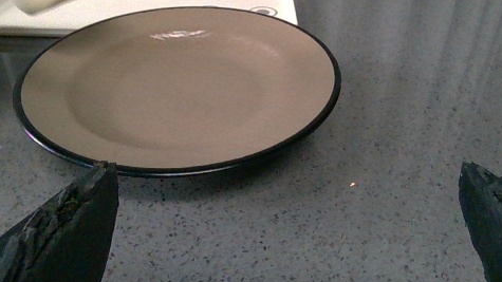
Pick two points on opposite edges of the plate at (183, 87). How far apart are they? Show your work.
Real span ≈ 21.4 cm
Edges: (13, 99), (341, 84)
Apparent span = sqrt((341 - 13)^2 + (99 - 84)^2) = 328 px
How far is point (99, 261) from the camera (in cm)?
9.0
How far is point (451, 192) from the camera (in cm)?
26.7
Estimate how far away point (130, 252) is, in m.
0.226
